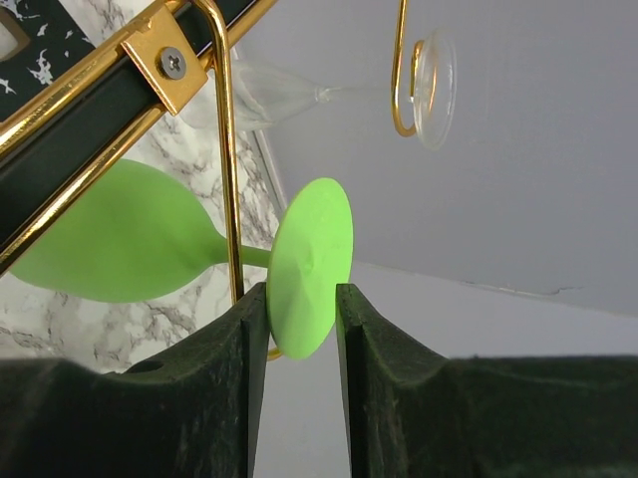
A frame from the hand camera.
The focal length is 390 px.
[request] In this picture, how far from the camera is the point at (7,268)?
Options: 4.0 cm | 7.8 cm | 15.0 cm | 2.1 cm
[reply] 7.8 cm
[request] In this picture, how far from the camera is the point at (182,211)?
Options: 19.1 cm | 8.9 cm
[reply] 19.1 cm
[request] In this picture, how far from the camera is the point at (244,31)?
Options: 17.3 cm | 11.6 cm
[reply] 11.6 cm
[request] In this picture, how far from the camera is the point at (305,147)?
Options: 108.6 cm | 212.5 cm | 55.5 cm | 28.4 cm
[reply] 55.5 cm
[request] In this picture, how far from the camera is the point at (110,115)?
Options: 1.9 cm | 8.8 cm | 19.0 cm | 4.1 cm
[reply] 8.8 cm
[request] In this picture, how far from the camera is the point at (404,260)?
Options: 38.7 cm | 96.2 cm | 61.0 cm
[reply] 61.0 cm
